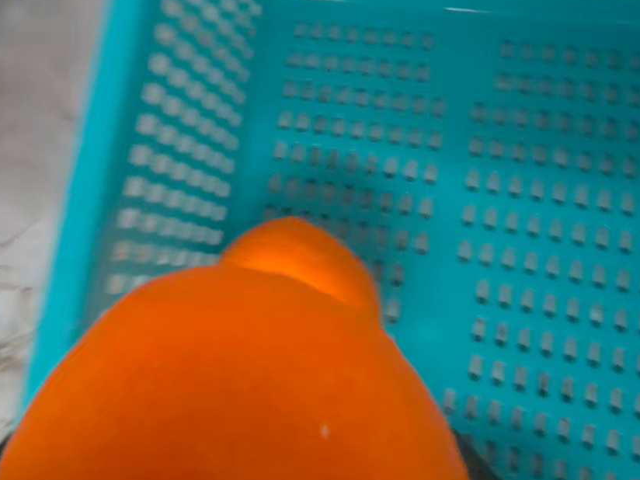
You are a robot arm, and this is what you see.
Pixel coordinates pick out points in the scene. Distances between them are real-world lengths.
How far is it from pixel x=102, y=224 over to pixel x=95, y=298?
Somewhere around 23 mm.
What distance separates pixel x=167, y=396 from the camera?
About 71 mm.
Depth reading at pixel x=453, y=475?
Roughly 82 mm.
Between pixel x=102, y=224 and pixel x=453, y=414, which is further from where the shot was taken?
Pixel x=453, y=414 is more distant.
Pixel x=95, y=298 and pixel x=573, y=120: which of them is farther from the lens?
Looks like pixel x=573, y=120.
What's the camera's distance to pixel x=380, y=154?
It's about 252 mm away.
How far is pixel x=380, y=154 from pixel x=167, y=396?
It comes to 196 mm.
